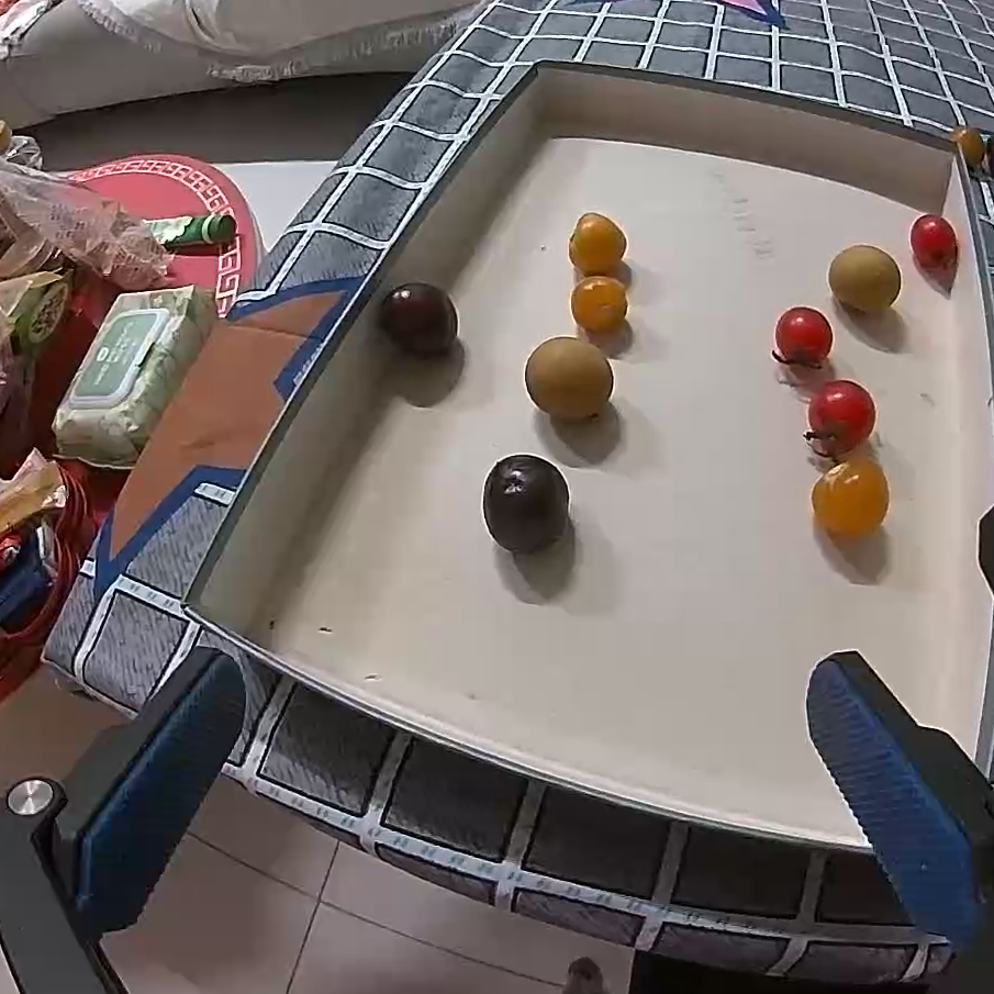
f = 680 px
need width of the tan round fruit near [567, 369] 0.027 m
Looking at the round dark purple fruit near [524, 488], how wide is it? 0.024 m
